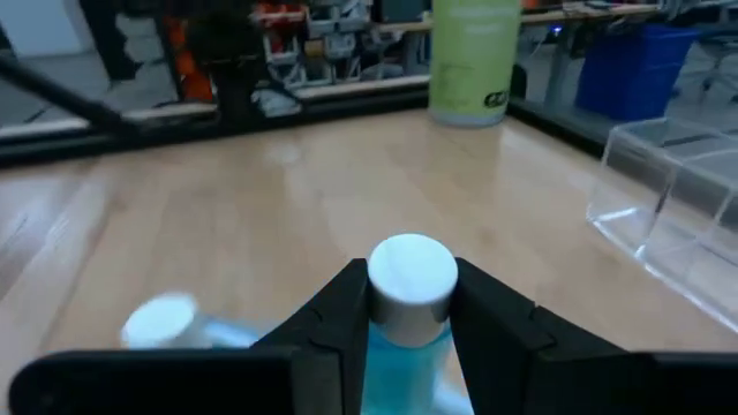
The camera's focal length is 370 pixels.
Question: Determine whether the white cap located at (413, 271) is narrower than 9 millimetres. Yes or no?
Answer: No.

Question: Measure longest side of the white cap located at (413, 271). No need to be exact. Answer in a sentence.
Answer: The overall length of the white cap located at (413, 271) works out to 29 millimetres.

